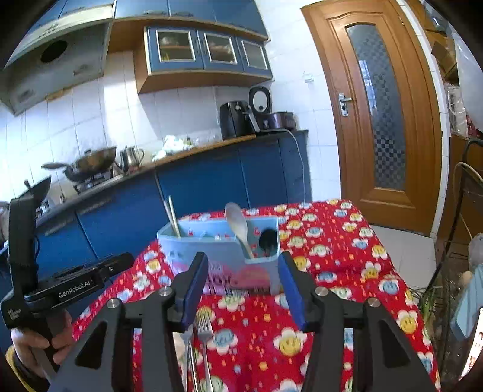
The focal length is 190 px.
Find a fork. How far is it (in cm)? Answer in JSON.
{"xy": [203, 324], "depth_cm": 22.7}
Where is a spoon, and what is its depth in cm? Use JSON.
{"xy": [235, 218], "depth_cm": 28.2}
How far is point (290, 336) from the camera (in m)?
0.184
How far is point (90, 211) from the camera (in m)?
0.531
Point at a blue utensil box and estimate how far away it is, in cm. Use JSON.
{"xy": [235, 274], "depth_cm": 25.7}
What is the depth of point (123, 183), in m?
0.614
